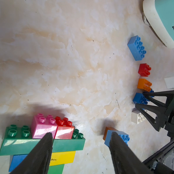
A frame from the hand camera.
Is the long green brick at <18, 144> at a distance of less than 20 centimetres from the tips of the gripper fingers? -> Yes
